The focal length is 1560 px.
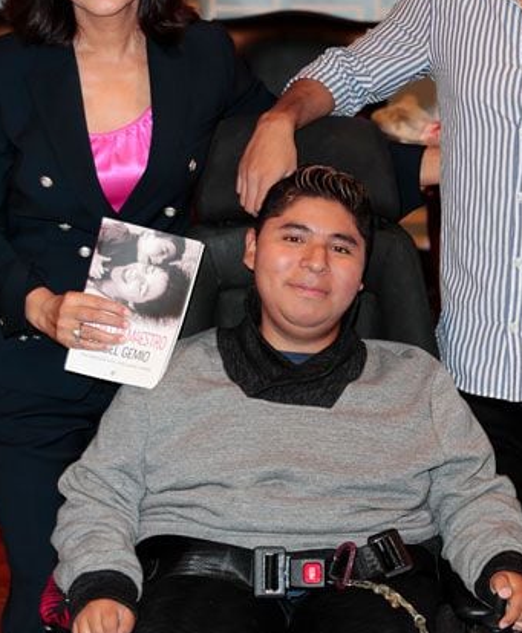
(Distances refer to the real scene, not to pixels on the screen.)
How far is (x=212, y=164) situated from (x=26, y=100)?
307 mm

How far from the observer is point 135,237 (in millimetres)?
2228

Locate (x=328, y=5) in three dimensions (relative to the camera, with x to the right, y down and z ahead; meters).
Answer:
(0.25, -1.16, 5.80)

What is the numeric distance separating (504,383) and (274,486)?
375 millimetres

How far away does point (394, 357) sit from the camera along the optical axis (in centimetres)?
233

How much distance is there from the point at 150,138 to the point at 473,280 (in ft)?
1.70

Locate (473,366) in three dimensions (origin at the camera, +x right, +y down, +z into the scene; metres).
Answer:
(0.32, 0.07, 2.31)

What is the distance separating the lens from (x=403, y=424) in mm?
2233

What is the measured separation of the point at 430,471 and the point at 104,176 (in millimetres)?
639

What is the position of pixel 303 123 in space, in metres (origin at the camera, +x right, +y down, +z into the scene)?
(0.07, -0.29, 2.37)

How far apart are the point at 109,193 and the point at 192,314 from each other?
0.25 meters

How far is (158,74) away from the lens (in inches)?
91.0

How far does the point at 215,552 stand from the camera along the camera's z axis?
214 centimetres

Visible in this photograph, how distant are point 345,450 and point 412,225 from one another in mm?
3486

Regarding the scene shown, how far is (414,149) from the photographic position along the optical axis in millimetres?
2517

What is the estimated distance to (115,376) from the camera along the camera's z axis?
222 cm

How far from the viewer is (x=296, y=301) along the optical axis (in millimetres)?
2248

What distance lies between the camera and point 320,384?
2.25 metres
